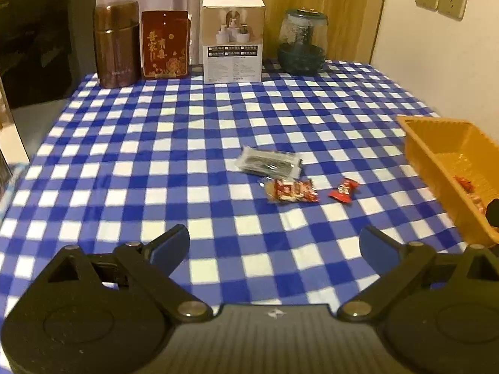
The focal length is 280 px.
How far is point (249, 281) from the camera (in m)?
0.259
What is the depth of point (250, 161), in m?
0.384
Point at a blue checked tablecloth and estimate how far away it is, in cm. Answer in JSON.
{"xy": [169, 133], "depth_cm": 44.6}
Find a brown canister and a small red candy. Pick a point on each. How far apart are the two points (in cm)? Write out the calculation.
Brown canister: at (117, 43), depth ≈ 50.8 cm
Small red candy: at (341, 190), depth ≈ 35.8 cm
Gap in the image plane ≈ 52.1 cm
Depth gap = 50.8 - 35.8 = 15.0 cm
Straight-line distance = √(gap in the image plane² + depth gap²) = √(52.1² + 15.0²) = 54.2 cm
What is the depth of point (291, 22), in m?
0.617
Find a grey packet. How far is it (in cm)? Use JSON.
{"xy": [269, 164], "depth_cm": 38.1}
